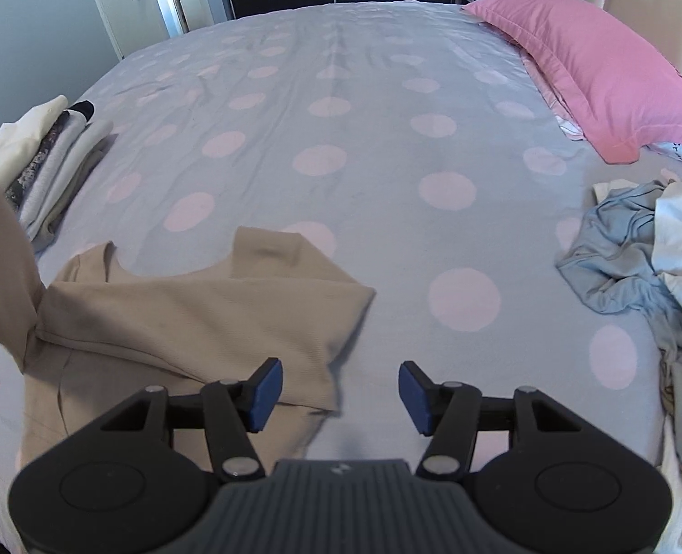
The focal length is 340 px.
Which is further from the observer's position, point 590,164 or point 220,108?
point 220,108

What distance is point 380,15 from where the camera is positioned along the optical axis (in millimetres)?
903

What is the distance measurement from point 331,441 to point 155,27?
8.018 ft

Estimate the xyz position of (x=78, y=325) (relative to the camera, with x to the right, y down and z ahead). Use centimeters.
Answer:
(-30.3, 5.4, 30.6)

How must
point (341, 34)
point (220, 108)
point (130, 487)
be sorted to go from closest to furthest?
1. point (130, 487)
2. point (220, 108)
3. point (341, 34)

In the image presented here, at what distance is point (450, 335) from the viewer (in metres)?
0.298

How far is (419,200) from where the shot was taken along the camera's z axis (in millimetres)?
393

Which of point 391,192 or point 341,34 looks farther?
point 341,34

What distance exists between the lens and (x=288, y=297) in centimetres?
30.2

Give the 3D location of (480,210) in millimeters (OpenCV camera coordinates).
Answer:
(166, -81, 380)

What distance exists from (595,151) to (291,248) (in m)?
0.545

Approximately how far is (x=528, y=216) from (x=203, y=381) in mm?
402

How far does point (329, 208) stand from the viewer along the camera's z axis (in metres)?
0.396

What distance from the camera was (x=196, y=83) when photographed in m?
0.676

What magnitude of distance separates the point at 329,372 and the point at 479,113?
1.624 ft

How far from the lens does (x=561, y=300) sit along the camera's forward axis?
306mm

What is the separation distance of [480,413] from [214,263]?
13.40 inches

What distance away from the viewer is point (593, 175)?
1.351 ft

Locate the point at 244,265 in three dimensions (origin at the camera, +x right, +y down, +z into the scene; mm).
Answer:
(-101, -13, 349)

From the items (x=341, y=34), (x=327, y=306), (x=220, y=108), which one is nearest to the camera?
(x=327, y=306)

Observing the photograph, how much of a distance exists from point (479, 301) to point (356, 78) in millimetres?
512

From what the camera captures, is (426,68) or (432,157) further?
(426,68)

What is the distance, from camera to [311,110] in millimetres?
530
